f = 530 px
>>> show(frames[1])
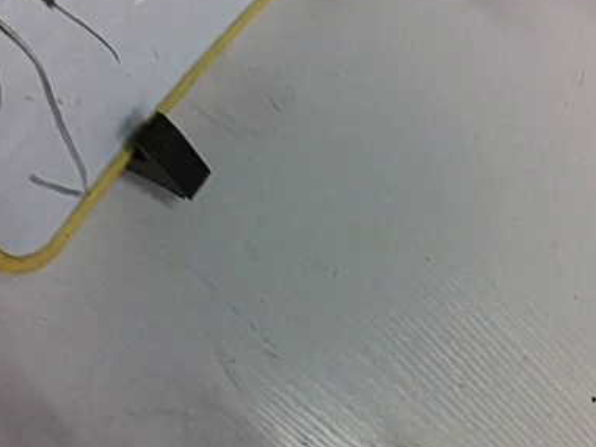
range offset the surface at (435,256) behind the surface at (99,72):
7 cm
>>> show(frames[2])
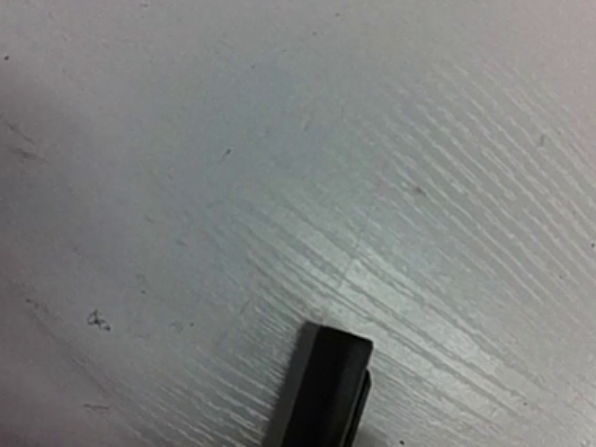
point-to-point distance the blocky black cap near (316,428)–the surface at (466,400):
4 cm
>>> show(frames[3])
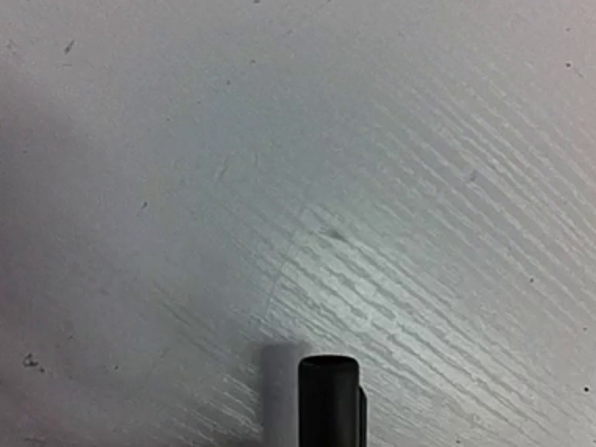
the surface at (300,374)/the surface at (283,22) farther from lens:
the surface at (283,22)
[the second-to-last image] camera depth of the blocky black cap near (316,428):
10 cm
